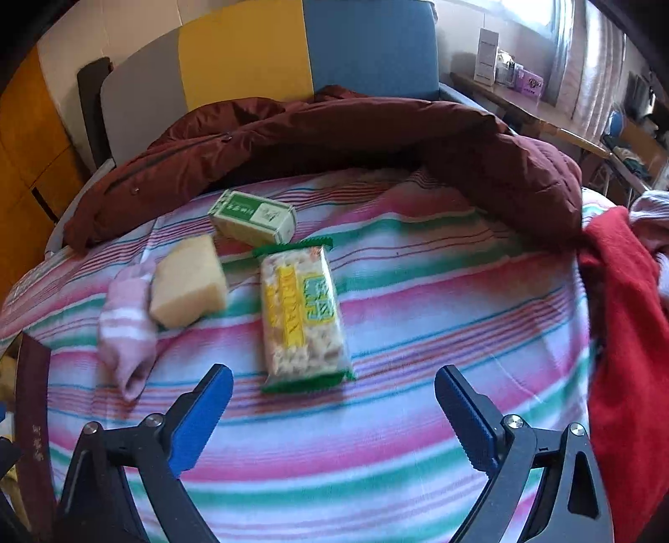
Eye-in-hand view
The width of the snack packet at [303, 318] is 5 cm.
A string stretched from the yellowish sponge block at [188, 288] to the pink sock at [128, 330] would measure 6 cm.
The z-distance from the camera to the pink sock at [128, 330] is 14 cm.
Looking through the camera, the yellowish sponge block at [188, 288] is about 15 cm away.
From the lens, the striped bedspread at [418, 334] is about 16 cm away.
